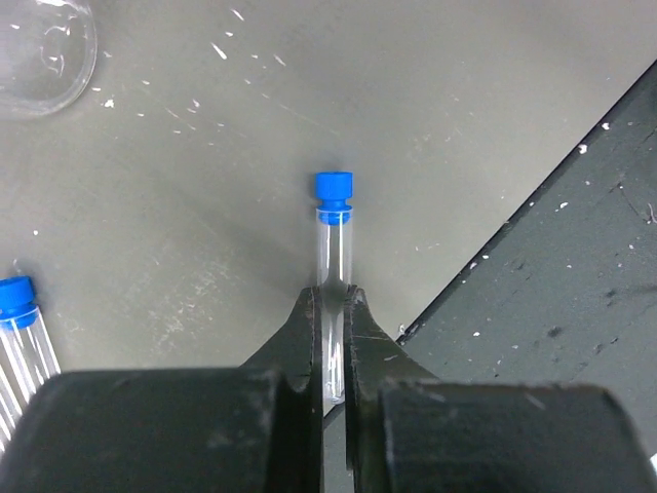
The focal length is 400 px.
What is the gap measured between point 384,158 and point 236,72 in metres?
0.058

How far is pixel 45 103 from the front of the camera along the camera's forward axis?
134 mm

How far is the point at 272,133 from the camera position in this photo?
13.8 centimetres

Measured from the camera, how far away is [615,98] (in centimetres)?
13.7

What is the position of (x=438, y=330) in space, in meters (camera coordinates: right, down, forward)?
(0.041, 0.032, 0.156)

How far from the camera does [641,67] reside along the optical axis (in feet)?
0.443

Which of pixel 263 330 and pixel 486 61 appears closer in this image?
pixel 486 61

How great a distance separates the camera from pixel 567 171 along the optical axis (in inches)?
5.62

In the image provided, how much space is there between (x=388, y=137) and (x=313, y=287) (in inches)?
2.34

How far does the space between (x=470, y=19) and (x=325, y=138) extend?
61 millimetres

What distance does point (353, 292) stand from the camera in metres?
0.139

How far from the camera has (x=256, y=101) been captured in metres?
0.136

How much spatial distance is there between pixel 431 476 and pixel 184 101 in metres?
0.138

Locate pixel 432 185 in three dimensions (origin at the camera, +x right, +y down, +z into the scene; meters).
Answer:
(0.035, -0.022, 0.144)

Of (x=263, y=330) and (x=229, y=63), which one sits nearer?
(x=229, y=63)

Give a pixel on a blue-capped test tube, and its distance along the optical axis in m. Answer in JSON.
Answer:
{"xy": [333, 241], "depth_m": 0.143}

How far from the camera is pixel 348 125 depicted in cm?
13.8
